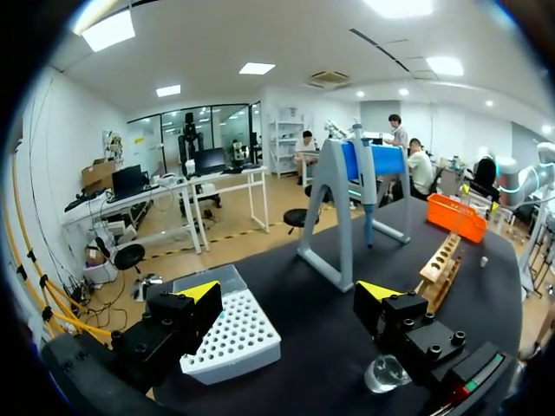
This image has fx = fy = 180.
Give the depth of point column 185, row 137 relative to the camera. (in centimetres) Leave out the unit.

239.5

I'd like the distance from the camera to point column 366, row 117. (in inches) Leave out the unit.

209.7

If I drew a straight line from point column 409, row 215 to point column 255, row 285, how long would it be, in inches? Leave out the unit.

17.7

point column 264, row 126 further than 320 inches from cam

Nope.

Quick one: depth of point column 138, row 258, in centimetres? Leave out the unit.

102.9

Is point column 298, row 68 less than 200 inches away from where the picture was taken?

Yep.

